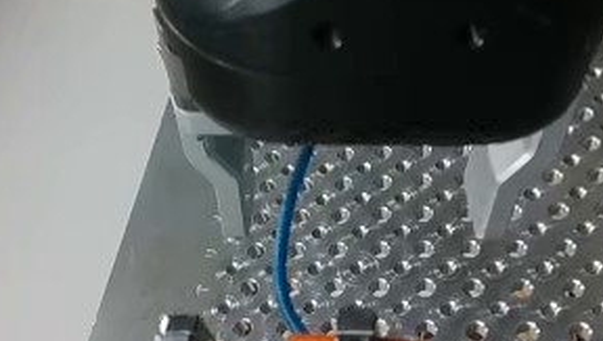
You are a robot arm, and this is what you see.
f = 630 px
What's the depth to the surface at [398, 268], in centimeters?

28.7

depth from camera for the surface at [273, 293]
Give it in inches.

11.4

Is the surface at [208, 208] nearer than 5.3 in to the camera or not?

No

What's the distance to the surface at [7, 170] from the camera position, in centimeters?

141.0

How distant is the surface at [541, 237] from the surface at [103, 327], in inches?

8.0

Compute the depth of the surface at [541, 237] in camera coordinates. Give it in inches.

11.1

